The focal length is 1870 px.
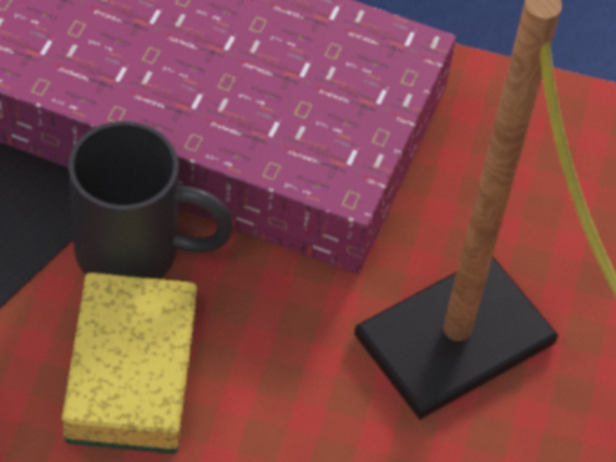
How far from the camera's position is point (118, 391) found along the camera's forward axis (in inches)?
43.90

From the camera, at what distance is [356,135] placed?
1.200 meters

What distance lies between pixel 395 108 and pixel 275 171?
94mm

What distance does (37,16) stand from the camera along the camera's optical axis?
1.237 meters

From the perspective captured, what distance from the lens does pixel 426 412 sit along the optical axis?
1.147m

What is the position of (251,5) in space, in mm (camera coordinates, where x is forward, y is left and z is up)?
(1255, 38, 151)

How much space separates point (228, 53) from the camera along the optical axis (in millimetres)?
1230

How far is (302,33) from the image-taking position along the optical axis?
124.5cm

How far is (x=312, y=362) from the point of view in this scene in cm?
117.1

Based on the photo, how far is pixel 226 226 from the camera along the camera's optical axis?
115.3 cm

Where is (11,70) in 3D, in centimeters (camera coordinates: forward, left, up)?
(121.0, 19.2, 10.4)

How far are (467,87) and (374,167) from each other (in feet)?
0.486

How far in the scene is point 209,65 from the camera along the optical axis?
1.224 m

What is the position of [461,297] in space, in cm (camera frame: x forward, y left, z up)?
(113.0, -9.3, -4.0)
